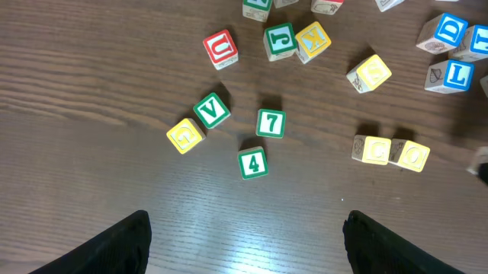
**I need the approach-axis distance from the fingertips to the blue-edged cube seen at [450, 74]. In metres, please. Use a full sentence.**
Along the gripper's pointing direction, the blue-edged cube seen at [450, 74] lies ahead of the fingertips by 0.207 m.

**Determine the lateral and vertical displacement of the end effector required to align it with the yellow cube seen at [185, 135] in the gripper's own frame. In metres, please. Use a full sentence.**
The sideways and vertical offset from the gripper's axis to the yellow cube seen at [185, 135] is 0.067 m left and 0.048 m down.

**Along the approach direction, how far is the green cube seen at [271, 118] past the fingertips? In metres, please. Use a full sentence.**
The fingertips would draw level with the green cube seen at [271, 118] after a forward move of 0.186 m.

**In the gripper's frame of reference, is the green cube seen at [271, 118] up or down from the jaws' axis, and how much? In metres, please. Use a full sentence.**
The up/down move of the end effector in its own frame that lines it up with the green cube seen at [271, 118] is 0.030 m down.

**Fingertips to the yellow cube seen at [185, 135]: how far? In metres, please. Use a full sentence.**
The yellow cube seen at [185, 135] lies roughly 0.196 m from the fingertips.

